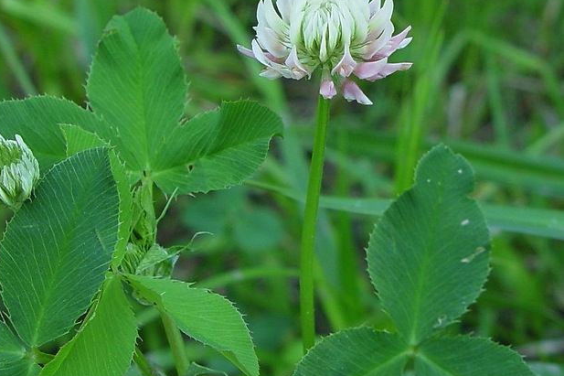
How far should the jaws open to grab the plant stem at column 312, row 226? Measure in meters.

0.002 m

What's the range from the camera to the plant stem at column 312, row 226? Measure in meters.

0.194 m

